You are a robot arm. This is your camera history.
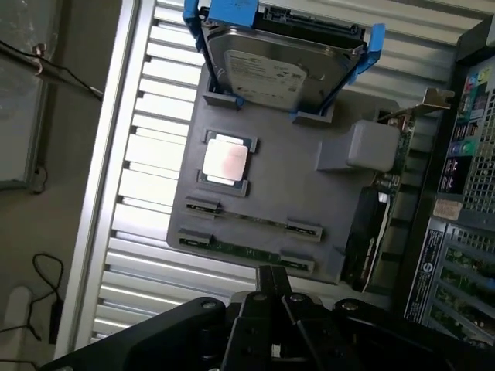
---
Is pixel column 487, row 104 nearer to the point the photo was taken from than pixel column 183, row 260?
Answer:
Yes
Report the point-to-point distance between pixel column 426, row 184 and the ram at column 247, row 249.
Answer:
199 millimetres
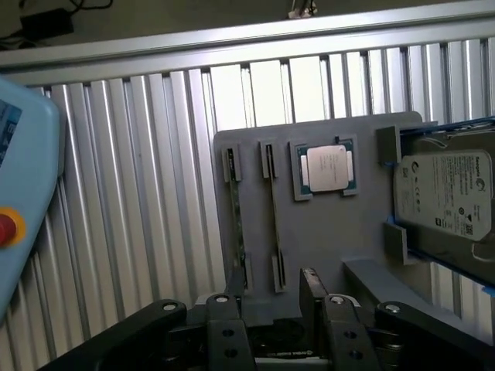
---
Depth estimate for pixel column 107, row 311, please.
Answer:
321 millimetres
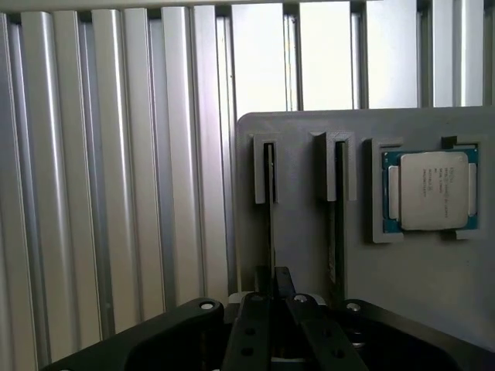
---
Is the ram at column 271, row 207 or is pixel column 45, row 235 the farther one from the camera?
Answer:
Pixel column 45, row 235
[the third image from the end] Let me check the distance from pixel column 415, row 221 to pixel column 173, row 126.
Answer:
278 millimetres
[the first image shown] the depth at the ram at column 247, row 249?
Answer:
329 millimetres
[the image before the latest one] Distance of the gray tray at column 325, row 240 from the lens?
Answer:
307 millimetres
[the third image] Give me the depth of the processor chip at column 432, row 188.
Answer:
160 millimetres
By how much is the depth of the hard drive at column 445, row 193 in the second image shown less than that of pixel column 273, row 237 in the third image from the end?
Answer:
109 millimetres
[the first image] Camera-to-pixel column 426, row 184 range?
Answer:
313 millimetres
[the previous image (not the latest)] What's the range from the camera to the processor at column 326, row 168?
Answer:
288 millimetres
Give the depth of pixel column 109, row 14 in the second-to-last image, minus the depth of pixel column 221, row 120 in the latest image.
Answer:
955 millimetres
